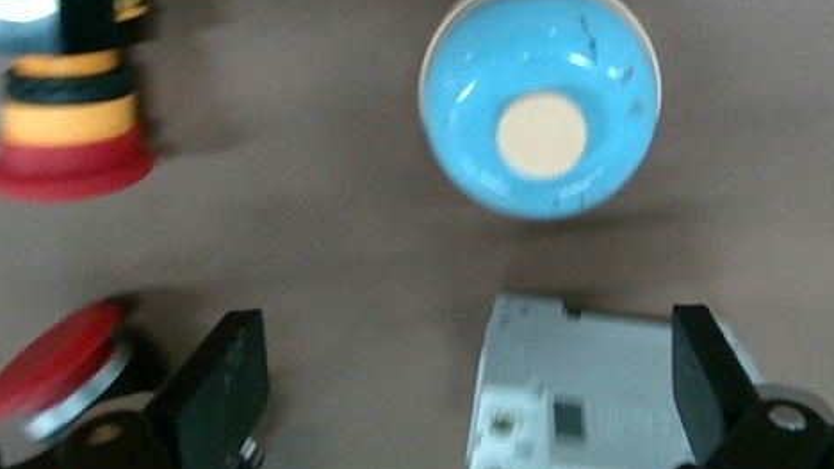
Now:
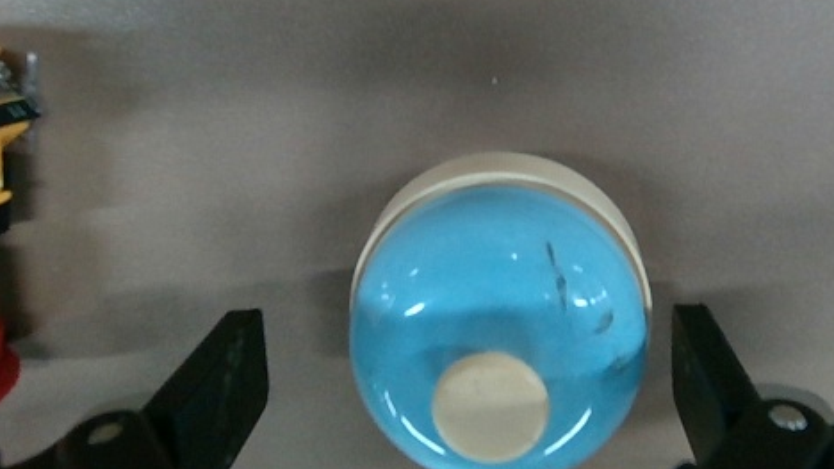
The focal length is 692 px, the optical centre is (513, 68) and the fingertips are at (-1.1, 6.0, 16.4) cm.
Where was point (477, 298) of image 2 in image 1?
[527, 56]
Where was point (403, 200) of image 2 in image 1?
[460, 4]
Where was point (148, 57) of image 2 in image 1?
out of view
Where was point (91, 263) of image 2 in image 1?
[203, 74]
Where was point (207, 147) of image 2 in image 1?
out of view
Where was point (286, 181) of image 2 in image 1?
out of view
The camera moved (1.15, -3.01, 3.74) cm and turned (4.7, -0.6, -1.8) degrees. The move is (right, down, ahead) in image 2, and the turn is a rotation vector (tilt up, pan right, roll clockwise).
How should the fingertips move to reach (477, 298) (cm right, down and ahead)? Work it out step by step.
Match in image 1: (527, 56)
Lens distortion: small
Without the rotation = (527, 56) rotated by (-4.7, 0.6, 1.8) degrees = (534, 113)
Disparity in y = 113 − 298 = -185 px
Pixels from centre = 113 − 68 = 45 px
Depth = (focal length × move down − pixels from centre × move ahead) ÷ disparity = (692 × (-3.01) − 45 × 3.74) ÷ (-185) = (-2082.92 − 168.3) ÷ (-185) = -2251.22 ÷ (-185) = 12.2 cm
Right of the camera = (x − centre x) × depth ÷ focal length = (477 − 513) × 12.2 ÷ 692 = -0.6 cm
Down from the camera = (y − centre y) × depth ÷ focal length = (298 − 68) × 12.2 ÷ 692 = 4.1 cm
From the fingertips = (right, down, depth) − fingertips = (-0.6, 4.1, 12.2) − (-1.1, 6.0, 16.4) = (0.5, -1.9, -4.2) cm
If I closed now, would that point be between the fingertips? no
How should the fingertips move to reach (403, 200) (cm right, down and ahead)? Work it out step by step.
Match in image 1: (460, 4)
Lens distortion: small
Without the rotation = (460, 4) rotated by (-4.7, 0.6, 1.8) degrees = (469, 59)
Disparity in y = 59 − 200 = -141 px
Pixels from centre = 59 − 68 = -9 px
Depth = (focal length × move down − pixels from centre × move ahead) ÷ disparity = (692 × (-3.01) − (-9) × 3.74) ÷ (-141) = (-2082.92 − (-33.66)) ÷ (-141) = -2049.26 ÷ (-141) = 14.5 cm
Right of the camera = (x − centre x) × depth ÷ focal length = (403 − 513) × 14.5 ÷ 692 = -2.3 cm
Down from the camera = (y − centre y) × depth ÷ focal length = (200 − 68) × 14.5 ÷ 692 = 2.8 cm
From the fingertips = (right, down, depth) − fingertips = (-2.3, 2.8, 14.5) − (-1.1, 6.0, 16.4) = (-1.2, -3.2, -1.9) cm
If I closed now, would that point be between the fingertips? no
